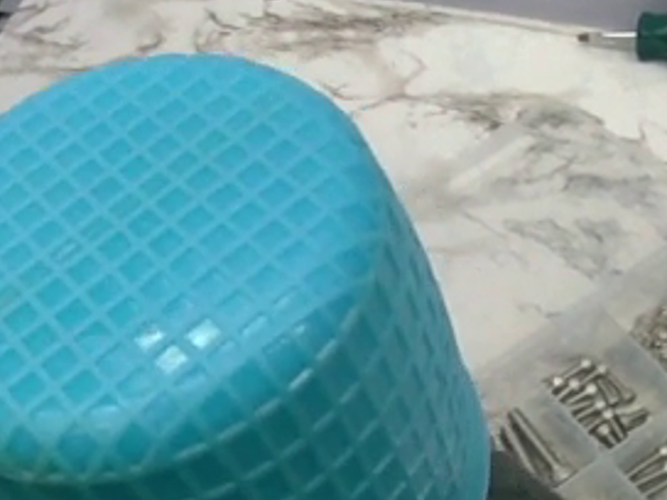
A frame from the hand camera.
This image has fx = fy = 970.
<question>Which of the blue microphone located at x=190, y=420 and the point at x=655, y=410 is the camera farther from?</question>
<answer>point at x=655, y=410</answer>
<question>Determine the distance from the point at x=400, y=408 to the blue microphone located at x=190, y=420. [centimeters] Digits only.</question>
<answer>2.2</answer>
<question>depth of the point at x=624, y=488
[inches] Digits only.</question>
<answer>16.9</answer>
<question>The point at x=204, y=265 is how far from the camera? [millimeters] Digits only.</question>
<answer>81</answer>
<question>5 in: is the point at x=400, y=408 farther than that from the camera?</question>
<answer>nope</answer>
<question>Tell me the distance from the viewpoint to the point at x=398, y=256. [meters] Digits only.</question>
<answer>0.088</answer>
